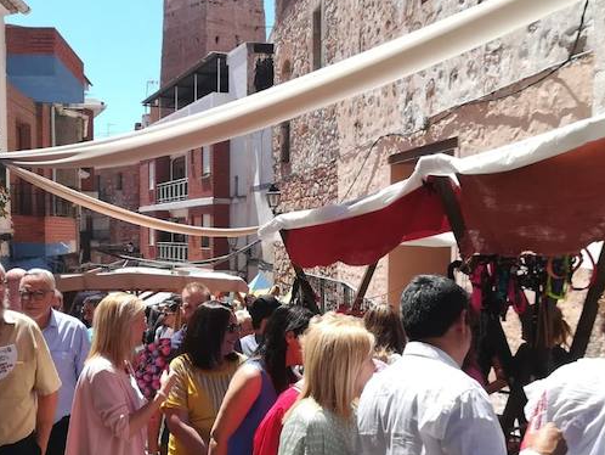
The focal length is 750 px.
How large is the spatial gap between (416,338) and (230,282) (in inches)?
390

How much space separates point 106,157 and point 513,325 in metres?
3.91

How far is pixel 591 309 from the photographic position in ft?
12.8

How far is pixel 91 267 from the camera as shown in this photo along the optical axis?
23.5 m

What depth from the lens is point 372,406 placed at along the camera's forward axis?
234 cm

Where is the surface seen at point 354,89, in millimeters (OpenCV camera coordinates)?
(239, -660, 3771)

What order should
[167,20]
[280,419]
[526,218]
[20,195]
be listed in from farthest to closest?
[167,20] → [20,195] → [526,218] → [280,419]

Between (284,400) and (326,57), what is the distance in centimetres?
1044

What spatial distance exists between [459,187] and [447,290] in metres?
1.22

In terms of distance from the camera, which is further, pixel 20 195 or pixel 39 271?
pixel 20 195

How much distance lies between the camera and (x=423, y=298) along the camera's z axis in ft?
7.77

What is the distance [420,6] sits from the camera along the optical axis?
28.6 ft

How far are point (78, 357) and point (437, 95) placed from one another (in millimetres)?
5184

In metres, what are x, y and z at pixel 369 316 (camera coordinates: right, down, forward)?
(0.33, 0.44, 3.75)

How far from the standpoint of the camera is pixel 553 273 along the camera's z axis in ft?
13.5

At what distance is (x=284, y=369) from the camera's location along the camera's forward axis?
328 cm

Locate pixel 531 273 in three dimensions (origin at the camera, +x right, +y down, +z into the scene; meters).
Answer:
(1.20, 0.25, 4.14)

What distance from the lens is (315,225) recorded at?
15.4ft

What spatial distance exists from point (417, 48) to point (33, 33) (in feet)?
48.4

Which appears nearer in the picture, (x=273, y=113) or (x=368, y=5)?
(x=273, y=113)

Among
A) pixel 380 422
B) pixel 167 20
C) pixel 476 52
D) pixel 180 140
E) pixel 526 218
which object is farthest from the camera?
pixel 167 20

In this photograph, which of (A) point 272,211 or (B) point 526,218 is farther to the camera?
(A) point 272,211

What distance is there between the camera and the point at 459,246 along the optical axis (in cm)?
369
